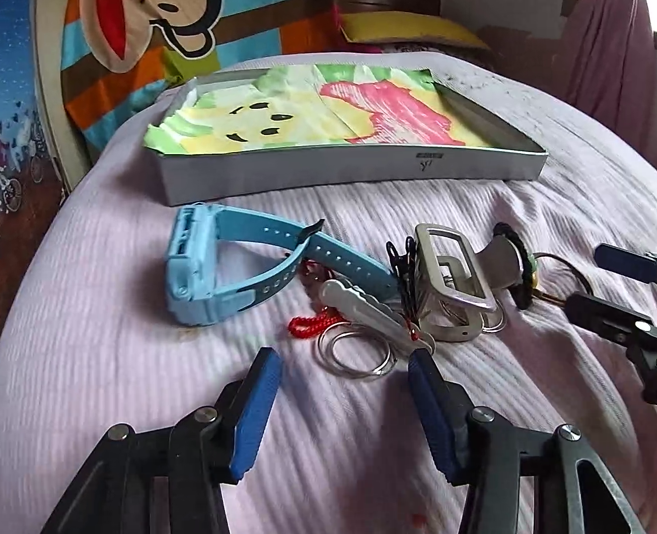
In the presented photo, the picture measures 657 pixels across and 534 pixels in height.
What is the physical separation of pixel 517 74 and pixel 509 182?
1293mm

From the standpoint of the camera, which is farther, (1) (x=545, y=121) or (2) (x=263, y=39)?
(2) (x=263, y=39)

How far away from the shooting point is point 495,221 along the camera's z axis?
211mm

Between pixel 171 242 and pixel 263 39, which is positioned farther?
pixel 263 39

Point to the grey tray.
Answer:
(349, 168)

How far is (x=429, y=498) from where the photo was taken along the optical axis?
0.249ft

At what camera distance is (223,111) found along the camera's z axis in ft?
0.974

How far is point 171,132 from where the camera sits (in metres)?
0.212

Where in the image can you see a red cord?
(309, 324)

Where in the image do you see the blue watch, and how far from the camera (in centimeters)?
(228, 268), 14.9 centimeters

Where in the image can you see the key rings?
[357, 351]

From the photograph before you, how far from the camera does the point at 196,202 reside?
18.4 cm

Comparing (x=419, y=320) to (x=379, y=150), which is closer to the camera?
(x=419, y=320)

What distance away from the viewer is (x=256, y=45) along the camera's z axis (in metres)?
1.107

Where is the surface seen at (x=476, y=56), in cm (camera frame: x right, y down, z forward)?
(66.3, -98.0, 106.5)

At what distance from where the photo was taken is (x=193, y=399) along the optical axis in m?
0.097

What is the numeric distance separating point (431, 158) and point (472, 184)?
0.053 m

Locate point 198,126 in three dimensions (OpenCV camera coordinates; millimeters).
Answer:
(-126, -135, 259)

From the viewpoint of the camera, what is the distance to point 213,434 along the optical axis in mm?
68

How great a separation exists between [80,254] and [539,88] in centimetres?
148.2

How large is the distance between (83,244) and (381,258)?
175mm
